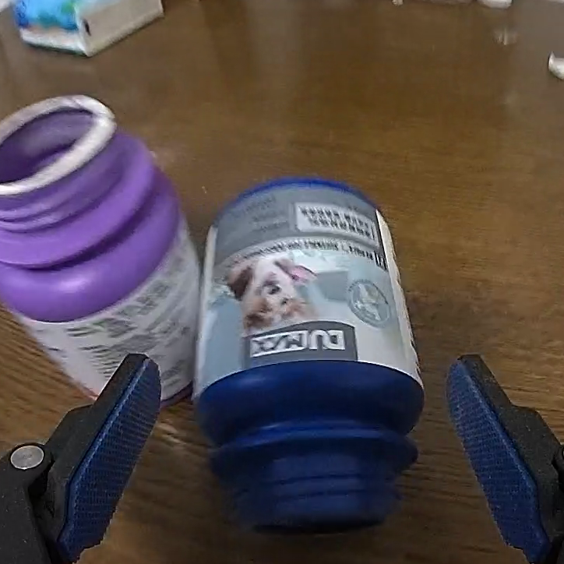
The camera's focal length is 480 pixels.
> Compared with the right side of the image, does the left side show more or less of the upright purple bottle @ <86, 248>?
more
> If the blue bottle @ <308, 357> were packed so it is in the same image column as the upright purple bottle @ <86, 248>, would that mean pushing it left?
yes
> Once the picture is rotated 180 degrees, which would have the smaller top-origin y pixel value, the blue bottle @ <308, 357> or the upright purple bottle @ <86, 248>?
the blue bottle
